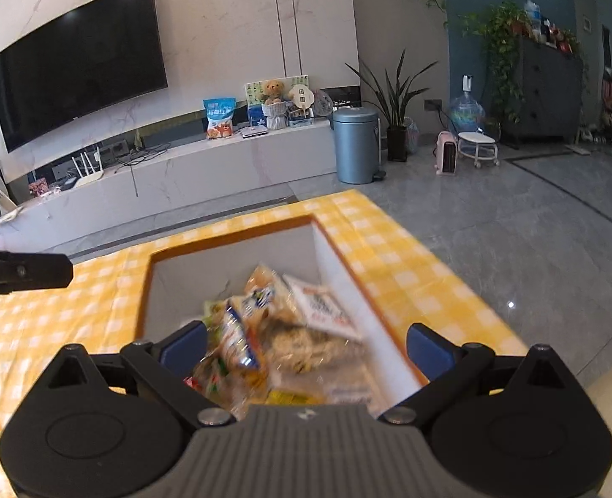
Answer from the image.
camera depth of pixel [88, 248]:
1.44 m
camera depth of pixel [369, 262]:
0.47 m
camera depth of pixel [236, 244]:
0.38 m
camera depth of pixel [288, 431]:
0.05 m
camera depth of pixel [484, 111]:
1.80 m
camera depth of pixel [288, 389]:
0.26 m
